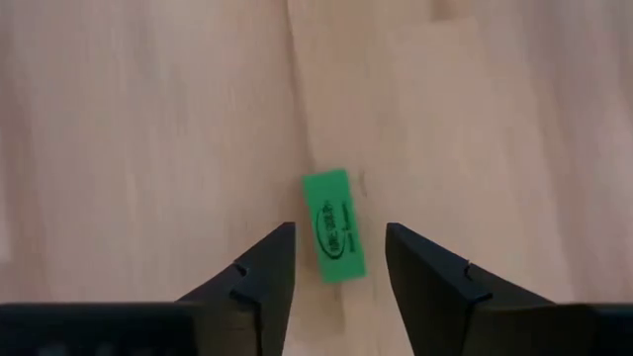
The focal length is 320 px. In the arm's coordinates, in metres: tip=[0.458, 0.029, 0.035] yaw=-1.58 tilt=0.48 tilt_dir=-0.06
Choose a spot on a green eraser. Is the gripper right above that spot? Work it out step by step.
Green eraser: pixel (332, 224)
Going straight down, the gripper lands at: (338, 232)
Gap right in the picture ≈ -0.003 m
Gap up in the picture ≈ 0.003 m
Picture right, in the arm's axes = (cos(yaw), sin(yaw)) = (cos(-1.58), sin(-1.58)) = (-0.009, -1.000)
Picture up, in the arm's axes = (-sin(yaw), cos(yaw)) = (1.000, -0.009)
Move = gap right * picture right + gap up * picture up = -0.003 * (-0.009, -1.000) + 0.003 * (1.000, -0.009) = (0.003, 0.003) m
Target = tip + move = (0.458, 0.029) + (0.003, 0.003) = (0.461, 0.032) m
Length of the move = sqrt(0.003^2 + 0.003^2) = 0.004 m
Lined up (within 0.02 m)? 0.004 < 0.02, so yes
